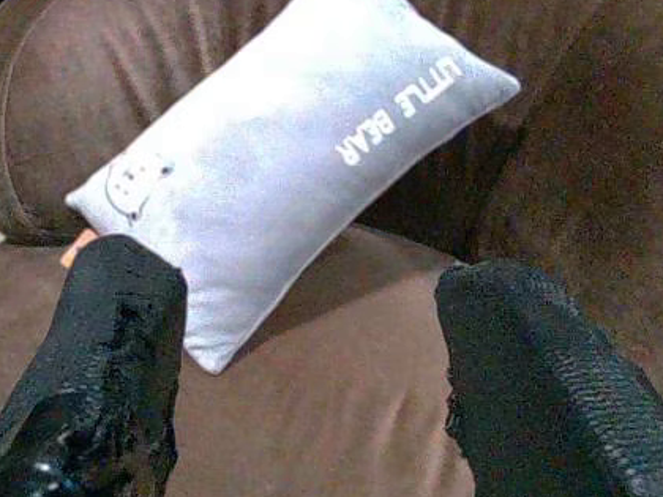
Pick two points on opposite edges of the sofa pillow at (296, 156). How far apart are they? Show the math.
True span ≈ 21.4 cm
Opposite edges: (215, 71), (352, 216)
Span in the image = sqrt((352 - 215)^2 + (216 - 71)^2) = 199 px
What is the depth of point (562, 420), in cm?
6.6
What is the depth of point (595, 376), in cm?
6.8
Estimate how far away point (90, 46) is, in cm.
74.9
